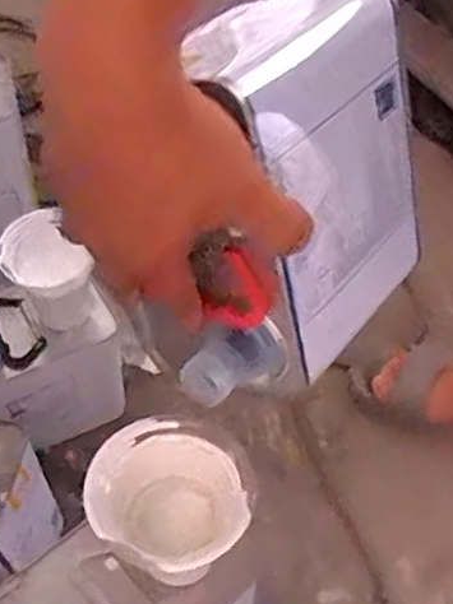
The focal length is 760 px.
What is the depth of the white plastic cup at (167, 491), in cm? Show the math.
Edges: (99, 449), (234, 547)
True size ≈ 9.5 cm
Size in the image = √((234 − 99)² + (547 − 449)²) = 167 px
Depth = focal length × true size ÷ size in the image = 760 × 9.5 ÷ 167 = 43.2 cm
